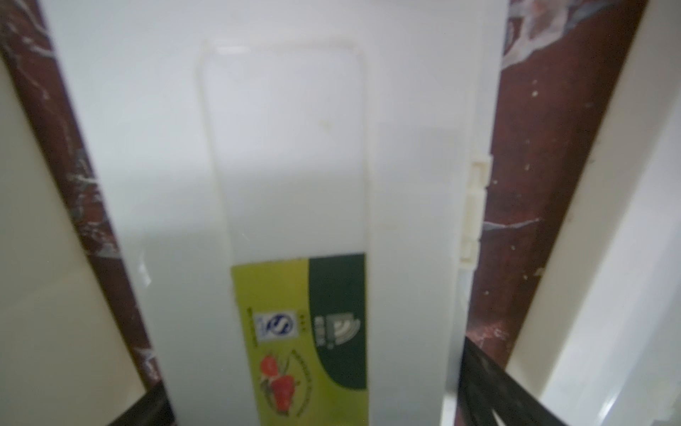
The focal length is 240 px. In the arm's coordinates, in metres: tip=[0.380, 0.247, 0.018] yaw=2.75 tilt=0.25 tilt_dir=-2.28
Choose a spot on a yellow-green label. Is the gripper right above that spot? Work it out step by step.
Yellow-green label: at (301, 299)
Going straight down, the gripper lands at: (336, 346)
Offset right in the picture ≈ -0.011 m
Offset up in the picture ≈ 0.039 m
Picture right, in the arm's axes = (cos(yaw), sin(yaw)) = (cos(2.75), sin(2.75)) = (-0.924, 0.382)
Picture up, in the arm's axes = (-sin(yaw), cos(yaw)) = (-0.382, -0.924)
Move = offset right × picture right + offset up × picture up = -0.011 × (-0.924, 0.382) + 0.039 × (-0.382, -0.924) = (-0.005, -0.040) m
New position = tip + move = (0.380, 0.247) + (-0.005, -0.040) = (0.375, 0.207) m
Length of the move = √((-0.005)² + (-0.040)²) = 0.040 m
Lined up (within 0.02 m)? 0.040 ≥ 0.02, so no
